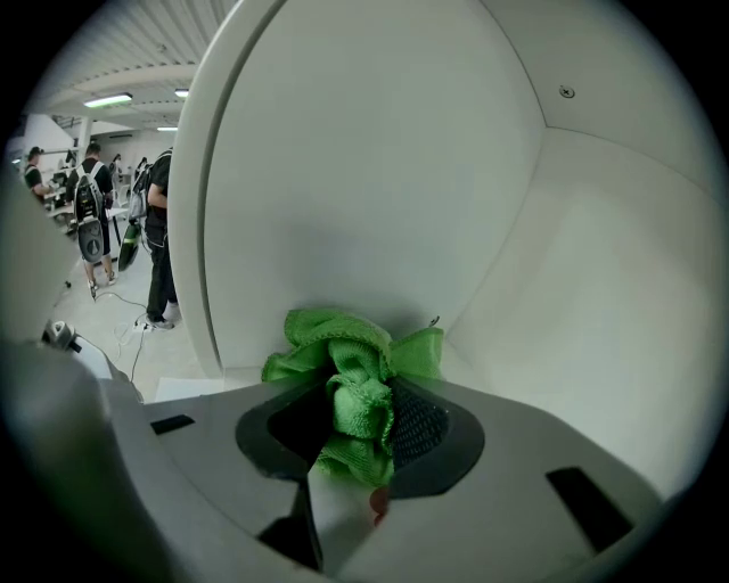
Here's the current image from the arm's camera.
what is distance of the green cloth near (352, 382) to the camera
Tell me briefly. The green cloth near (352, 382) appears at a camera distance of 8.3 cm.
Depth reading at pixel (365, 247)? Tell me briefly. From the viewpoint of this photo, pixel (365, 247) is 10.5 cm away.
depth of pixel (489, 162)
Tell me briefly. Looking through the camera, pixel (489, 162) is about 10.6 cm away.
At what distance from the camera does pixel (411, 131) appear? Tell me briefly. The depth of pixel (411, 131) is 7.5 cm.
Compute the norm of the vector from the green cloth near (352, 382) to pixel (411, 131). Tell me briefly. The straight-line distance between the green cloth near (352, 382) and pixel (411, 131) is 14.1 cm.
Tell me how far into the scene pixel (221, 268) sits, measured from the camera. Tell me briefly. Pixel (221, 268) sits 7.4 cm from the camera.
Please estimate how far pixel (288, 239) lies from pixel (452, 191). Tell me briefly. The direct distance between pixel (288, 239) and pixel (452, 191) works out to 11.7 cm.
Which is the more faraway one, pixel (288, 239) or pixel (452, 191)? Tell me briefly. Seen from the camera, of pixel (288, 239) and pixel (452, 191) the further one is pixel (452, 191).
